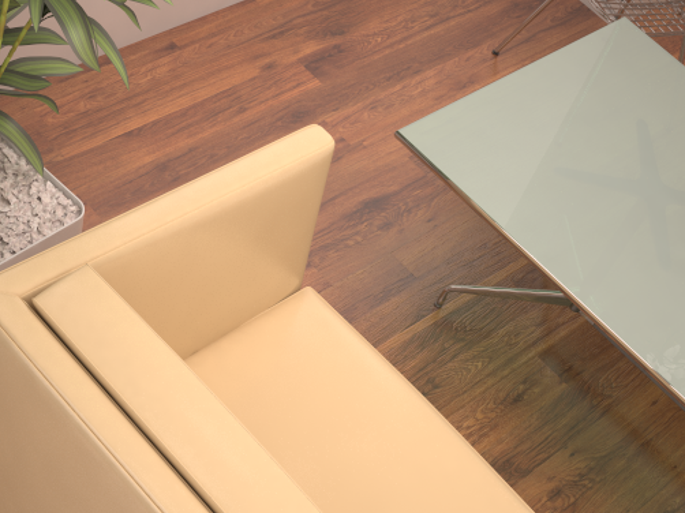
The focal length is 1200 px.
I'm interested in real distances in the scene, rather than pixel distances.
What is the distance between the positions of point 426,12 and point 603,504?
1920 mm

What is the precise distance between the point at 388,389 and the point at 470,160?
0.66 m

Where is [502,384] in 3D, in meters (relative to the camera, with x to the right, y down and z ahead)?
(0.44, 0.35, 3.31)

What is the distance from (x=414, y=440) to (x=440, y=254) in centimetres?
109

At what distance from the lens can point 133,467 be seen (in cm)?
190

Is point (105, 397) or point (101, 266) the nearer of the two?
point (105, 397)

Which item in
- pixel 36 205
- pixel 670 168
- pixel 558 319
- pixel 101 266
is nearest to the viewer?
pixel 101 266

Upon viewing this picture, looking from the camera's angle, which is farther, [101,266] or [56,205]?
[56,205]

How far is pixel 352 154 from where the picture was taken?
375cm

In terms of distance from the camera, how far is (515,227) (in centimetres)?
288

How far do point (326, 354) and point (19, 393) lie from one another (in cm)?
80

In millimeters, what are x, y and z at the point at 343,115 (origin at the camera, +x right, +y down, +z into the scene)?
(-1, -426, 3860)

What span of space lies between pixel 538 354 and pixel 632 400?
29 centimetres

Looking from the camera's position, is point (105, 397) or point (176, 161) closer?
point (105, 397)

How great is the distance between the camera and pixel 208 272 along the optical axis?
245 cm

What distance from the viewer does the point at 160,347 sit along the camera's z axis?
203 cm

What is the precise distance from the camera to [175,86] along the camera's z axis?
3744 millimetres

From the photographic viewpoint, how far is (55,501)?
7.04 feet

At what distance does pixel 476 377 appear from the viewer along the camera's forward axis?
3.30 meters

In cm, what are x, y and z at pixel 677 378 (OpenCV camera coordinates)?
(74, 27, 270)

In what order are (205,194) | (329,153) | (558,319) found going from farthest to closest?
(558,319) > (329,153) > (205,194)

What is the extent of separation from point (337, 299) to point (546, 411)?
65 cm

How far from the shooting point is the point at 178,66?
3808mm
